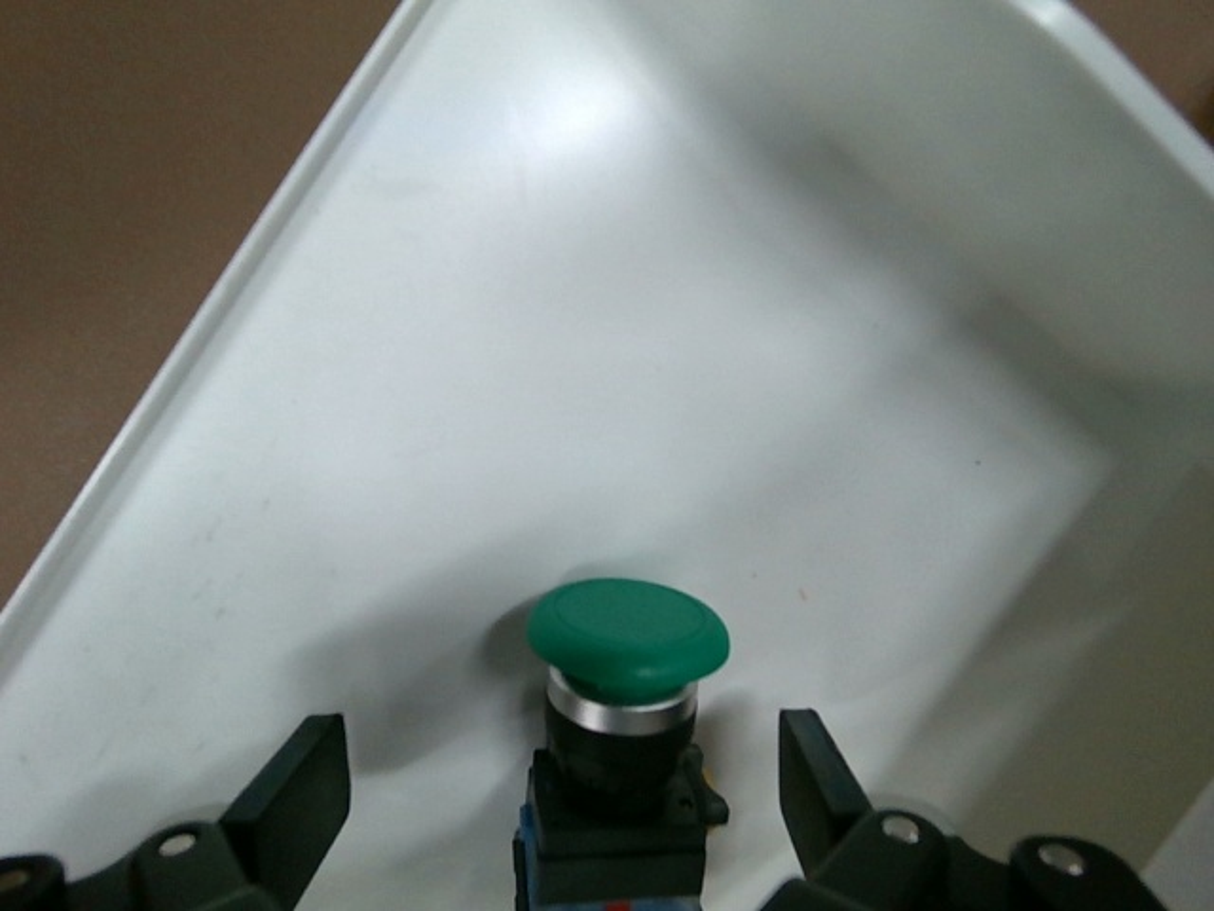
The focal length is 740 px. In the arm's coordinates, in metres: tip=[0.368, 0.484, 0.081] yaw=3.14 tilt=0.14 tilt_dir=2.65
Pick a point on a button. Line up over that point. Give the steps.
Button: at (628, 655)
Spot straight below the gripper: (563, 725)
Gap right in the picture ≈ 0.011 m
Gap up in the picture ≈ 0.026 m
Picture right, in the arm's axes = (cos(yaw), sin(yaw)) = (cos(3.14), sin(3.14)) = (-1.000, 0.002)
Picture up, in the arm's axes = (-sin(yaw), cos(yaw)) = (-0.002, -1.000)
Move = gap right · picture right + gap up · picture up = 0.011 · (-1.000, 0.002) + 0.026 · (-0.002, -1.000) = (-0.011, -0.026) m
Goal = tip + move = (0.368, 0.484) + (-0.011, -0.026) = (0.357, 0.458) m
Distance to move = √((-0.011)² + (-0.026)²) = 0.028 m
Already lined up (within 0.02 m)? 0.028 ≥ 0.02, so no
